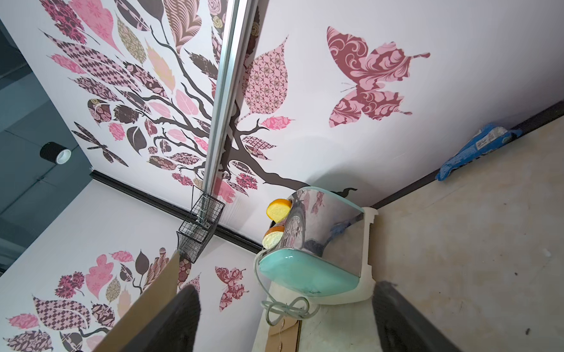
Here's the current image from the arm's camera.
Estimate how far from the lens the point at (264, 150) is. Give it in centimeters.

56.4

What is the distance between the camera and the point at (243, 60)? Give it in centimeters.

38.0

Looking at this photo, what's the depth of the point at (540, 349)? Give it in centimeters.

19.5

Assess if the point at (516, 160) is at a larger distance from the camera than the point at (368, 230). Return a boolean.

false

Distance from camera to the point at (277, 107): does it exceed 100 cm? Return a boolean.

false

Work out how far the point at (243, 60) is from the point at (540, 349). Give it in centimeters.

49.0

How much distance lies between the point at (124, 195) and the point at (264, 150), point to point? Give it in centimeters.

84.9

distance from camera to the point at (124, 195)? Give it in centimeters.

102.5

